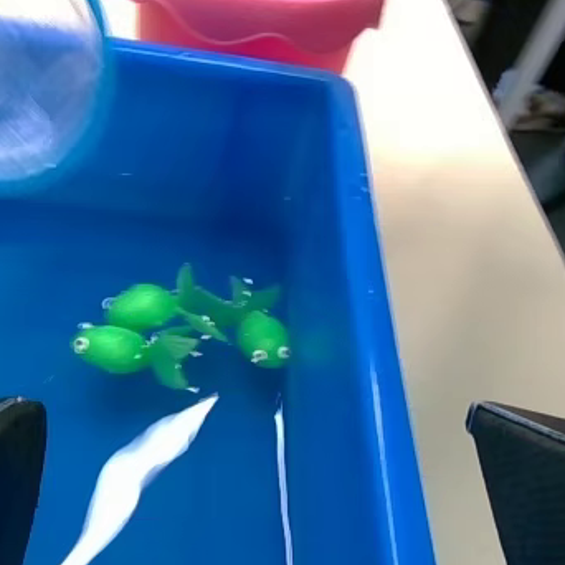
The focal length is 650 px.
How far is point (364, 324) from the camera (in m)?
0.156
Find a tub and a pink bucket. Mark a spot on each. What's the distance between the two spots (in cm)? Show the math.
Tub: at (374, 403), depth: about 14.2 cm
Pink bucket: at (258, 22), depth: about 23.3 cm
Offset across the image: about 13.6 cm
Depth offset = 23.3 - 14.2 = 9.1 cm
Total distance = sqrt(offset across the image^2 + depth offset^2) = sqrt(13.6^2 + 9.1^2) = 16.4 cm
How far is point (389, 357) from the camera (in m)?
0.150
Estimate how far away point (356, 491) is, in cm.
14.0
